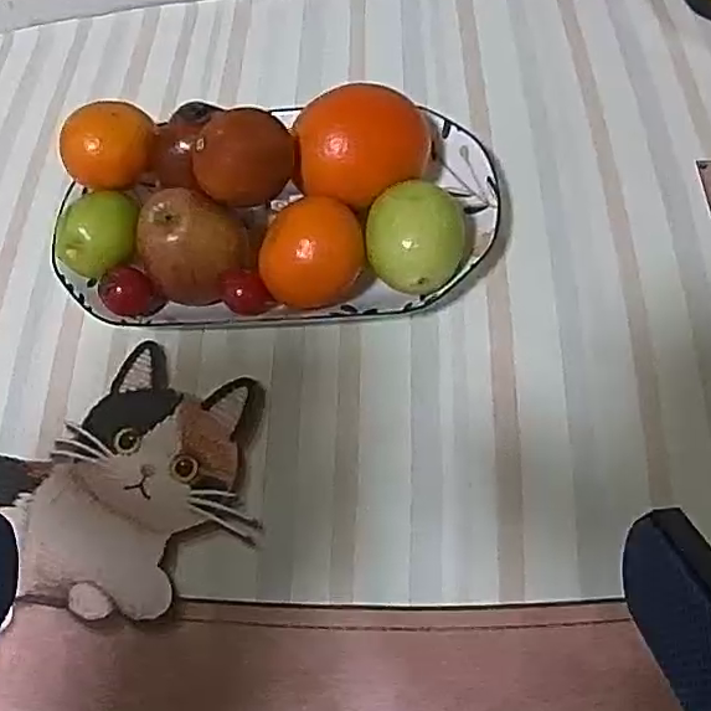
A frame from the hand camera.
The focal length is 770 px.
Q: Would a robot that believes the orange at (360, 135) is further right than the smaller red fruit at (243, 292) in this view be mistaken?
A. yes
B. no
A: B. no
Q: Taking min over x of the image's centre point and the fruit plate at (463, 169), which would be picked, the centre or the object?
A. the centre
B. the object
A: A. the centre
Q: Which edge of the image, right or left, should be trimmed inward to remove the smaller red fruit at (243, 292) while keeping the orange at (360, 135)?
A. left
B. right
A: A. left
